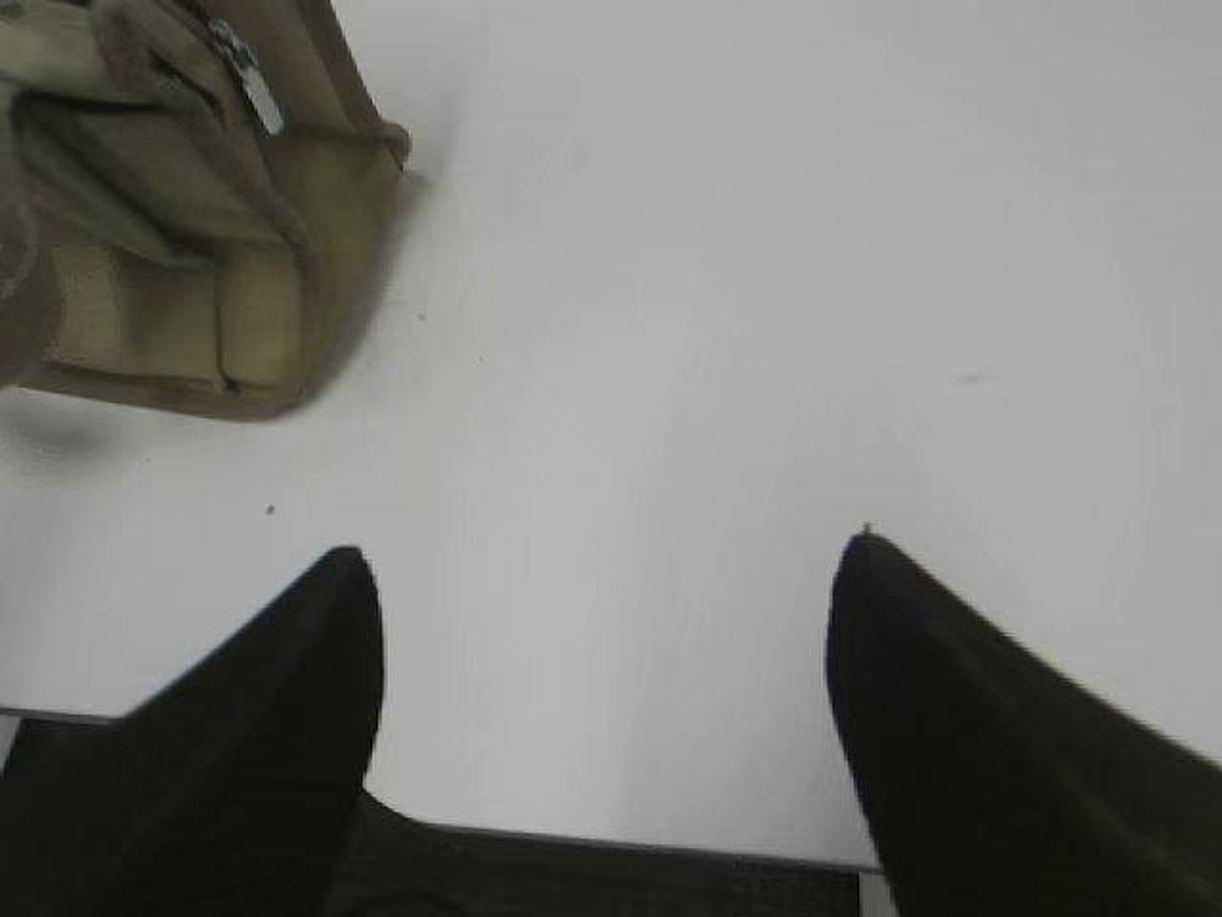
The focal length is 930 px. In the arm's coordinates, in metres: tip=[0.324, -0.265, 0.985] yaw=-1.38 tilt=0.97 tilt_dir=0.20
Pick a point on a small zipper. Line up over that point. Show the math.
Small zipper: pixel (245, 75)
Going straight down, the gripper lands at: (606, 851)
Offset right in the picture ≈ -0.115 m
Offset up in the picture ≈ 0.219 m
Picture right, in the arm's axes = (cos(yaw), sin(yaw)) = (cos(-1.38), sin(-1.38)) = (0.190, -0.982)
Picture up, in the arm's axes = (-sin(yaw), cos(yaw)) = (0.982, 0.190)
Move = offset right · picture right + offset up · picture up = -0.115 · (0.190, -0.982) + 0.219 · (0.982, 0.190) = (0.193, 0.155) m
New position = tip + move = (0.324, -0.265) + (0.193, 0.155) = (0.517, -0.110) m
Length of the move = √(0.193² + 0.155²) = 0.248 m
Lined up before moving (within 0.02 m)? 0.248 ≥ 0.02, so no
